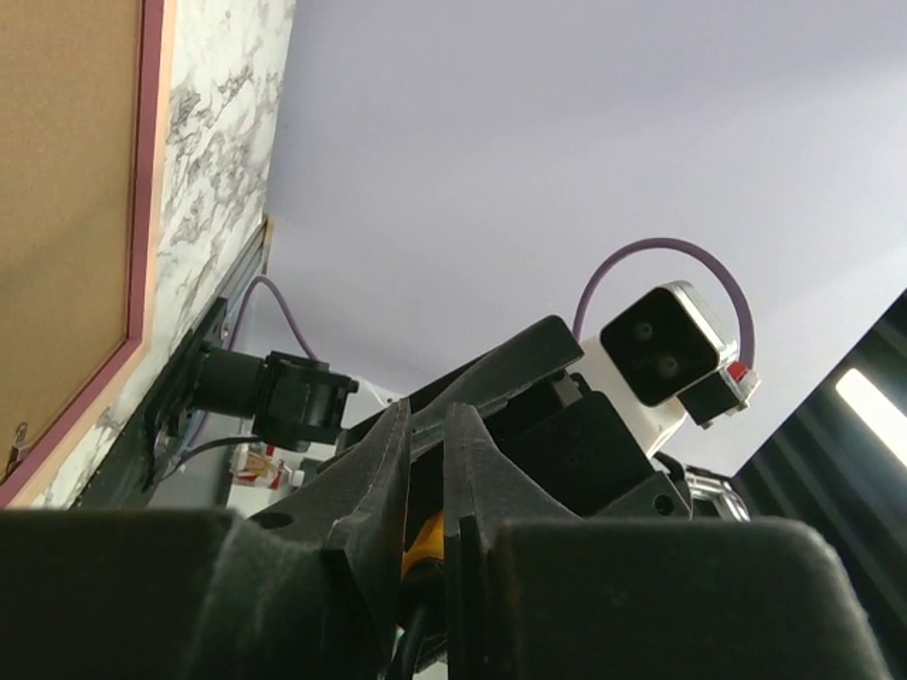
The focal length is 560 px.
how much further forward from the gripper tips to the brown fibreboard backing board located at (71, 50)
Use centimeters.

12.3

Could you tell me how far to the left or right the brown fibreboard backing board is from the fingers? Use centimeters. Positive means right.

-13.0

